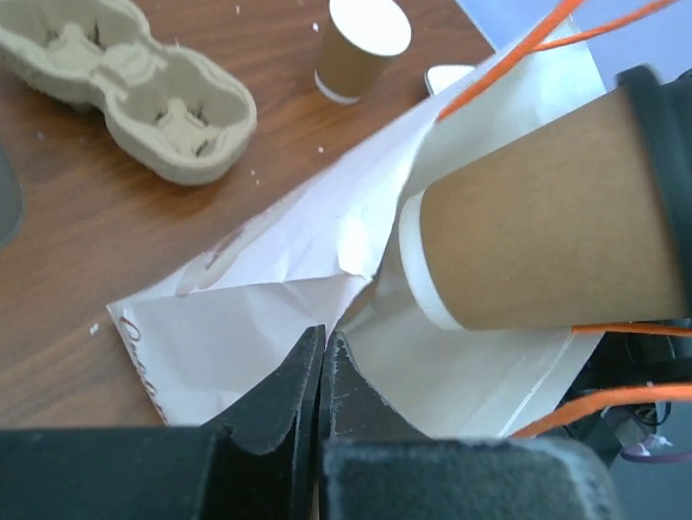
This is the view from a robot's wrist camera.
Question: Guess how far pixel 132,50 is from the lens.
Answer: 37.7 cm

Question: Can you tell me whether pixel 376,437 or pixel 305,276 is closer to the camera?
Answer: pixel 376,437

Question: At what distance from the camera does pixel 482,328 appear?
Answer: 18.6 cm

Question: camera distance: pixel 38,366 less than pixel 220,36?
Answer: yes

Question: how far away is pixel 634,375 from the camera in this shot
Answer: 45.0 cm

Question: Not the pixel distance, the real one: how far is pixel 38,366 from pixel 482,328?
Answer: 31.1 cm

